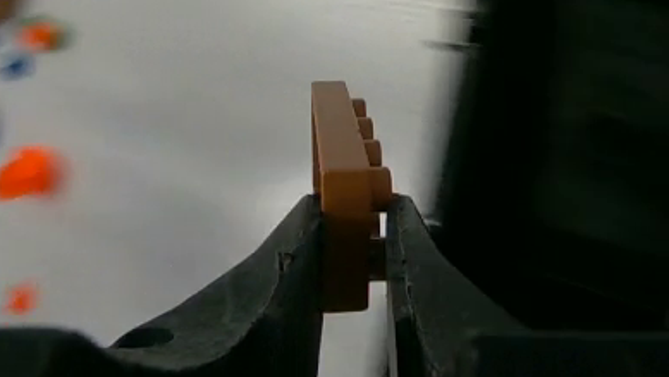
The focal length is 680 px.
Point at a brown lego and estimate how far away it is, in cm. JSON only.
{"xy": [353, 185], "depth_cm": 13.4}
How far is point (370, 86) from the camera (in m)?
0.382
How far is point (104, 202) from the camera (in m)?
0.476
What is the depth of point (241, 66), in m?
0.417
